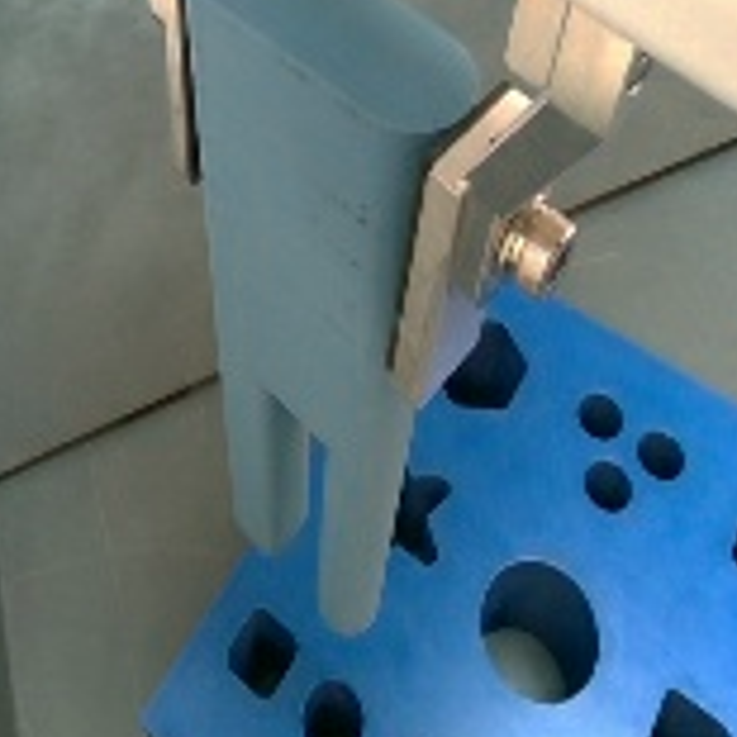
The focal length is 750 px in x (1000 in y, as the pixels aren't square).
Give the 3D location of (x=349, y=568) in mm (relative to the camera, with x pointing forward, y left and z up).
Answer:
(208, 6, -42)

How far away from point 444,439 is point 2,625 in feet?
0.71

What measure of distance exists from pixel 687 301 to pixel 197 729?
0.32m

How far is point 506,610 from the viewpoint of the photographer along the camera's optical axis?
329mm

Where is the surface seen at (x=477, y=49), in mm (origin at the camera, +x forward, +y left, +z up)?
(427, -59, 133)

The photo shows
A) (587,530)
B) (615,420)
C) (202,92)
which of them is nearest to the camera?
(202,92)

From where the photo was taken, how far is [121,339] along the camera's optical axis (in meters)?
0.38

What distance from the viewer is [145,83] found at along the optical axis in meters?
0.37

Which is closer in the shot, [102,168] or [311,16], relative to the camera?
[311,16]

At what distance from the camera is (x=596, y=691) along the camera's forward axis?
0.28m

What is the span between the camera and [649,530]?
12.25 inches

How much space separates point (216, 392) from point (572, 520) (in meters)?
0.19

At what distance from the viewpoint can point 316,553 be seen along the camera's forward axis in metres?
0.30

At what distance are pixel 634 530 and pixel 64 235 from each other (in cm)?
28.3

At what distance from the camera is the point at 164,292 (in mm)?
384

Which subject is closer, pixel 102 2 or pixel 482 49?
pixel 102 2

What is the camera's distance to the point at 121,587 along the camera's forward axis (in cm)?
34.4

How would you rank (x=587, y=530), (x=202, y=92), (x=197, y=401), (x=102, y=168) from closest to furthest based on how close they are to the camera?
(x=202, y=92) → (x=587, y=530) → (x=102, y=168) → (x=197, y=401)

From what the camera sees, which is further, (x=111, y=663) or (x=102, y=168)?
(x=102, y=168)

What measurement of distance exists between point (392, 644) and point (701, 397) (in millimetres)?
161

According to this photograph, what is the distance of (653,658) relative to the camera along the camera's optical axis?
287 mm

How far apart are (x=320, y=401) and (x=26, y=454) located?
261 mm

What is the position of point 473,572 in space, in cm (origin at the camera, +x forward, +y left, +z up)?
(30.0, -4.0, -6.1)
